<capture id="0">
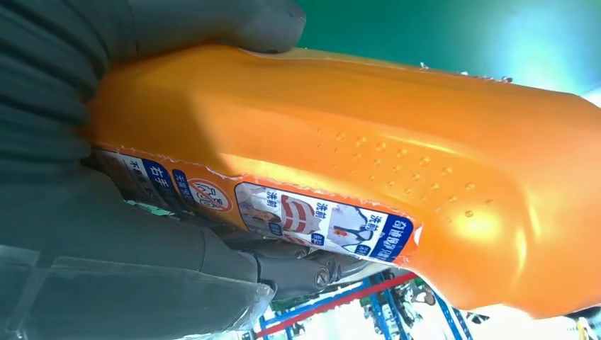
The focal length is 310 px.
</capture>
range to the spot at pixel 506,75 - 35.0 cm.
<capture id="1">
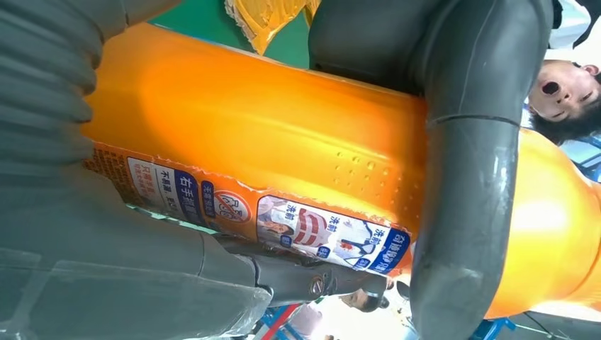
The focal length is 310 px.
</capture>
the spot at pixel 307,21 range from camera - 50.1 cm.
